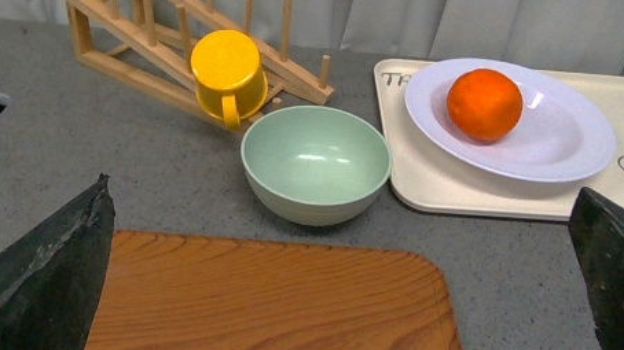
1. To reach the wooden board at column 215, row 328, how far do I go left or right, up or down, forward or back?
left: 6.1 cm; down: 27.0 cm; forward: 18.0 cm
